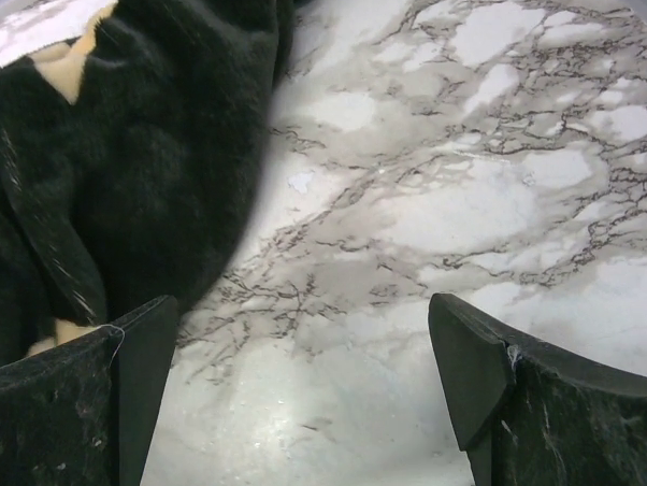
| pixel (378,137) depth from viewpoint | 25.1 centimeters. |
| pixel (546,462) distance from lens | 7.5 centimeters. |
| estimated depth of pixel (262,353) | 21.9 centimeters. |
